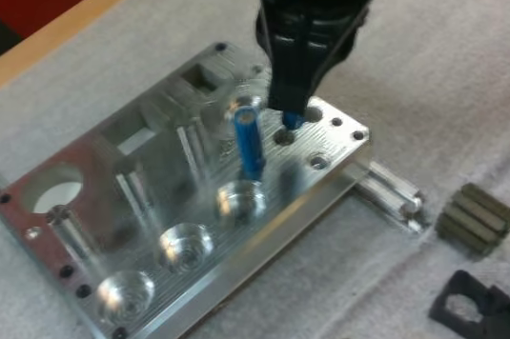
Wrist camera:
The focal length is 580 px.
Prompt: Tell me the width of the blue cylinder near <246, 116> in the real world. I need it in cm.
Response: 1.6 cm

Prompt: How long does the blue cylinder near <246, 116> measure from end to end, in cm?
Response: 5.2 cm

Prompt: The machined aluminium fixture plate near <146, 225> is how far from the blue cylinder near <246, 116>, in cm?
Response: 10.2 cm

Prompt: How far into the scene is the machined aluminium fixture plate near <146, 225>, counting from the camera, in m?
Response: 0.406 m

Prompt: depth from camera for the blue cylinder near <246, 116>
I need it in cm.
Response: 38.8 cm

